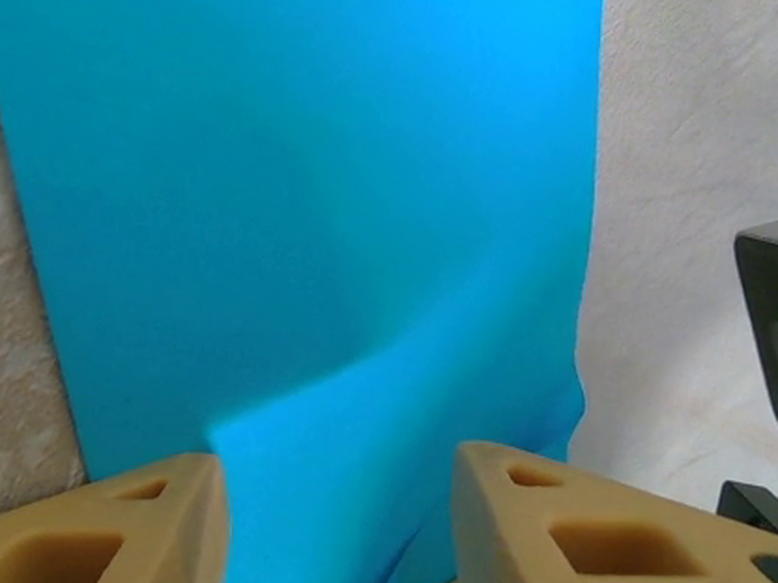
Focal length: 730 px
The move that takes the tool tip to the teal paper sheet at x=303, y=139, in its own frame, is 0.1 in left, 1.6 in up and 0.5 in forward.
